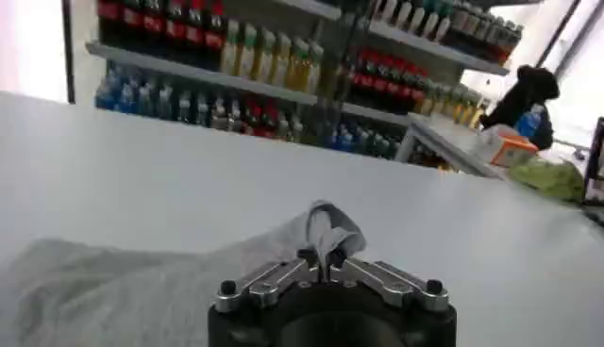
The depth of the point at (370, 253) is 0.403 meters.
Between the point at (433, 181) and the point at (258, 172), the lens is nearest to the point at (258, 172).
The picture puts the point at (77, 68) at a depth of 1.075 meters.
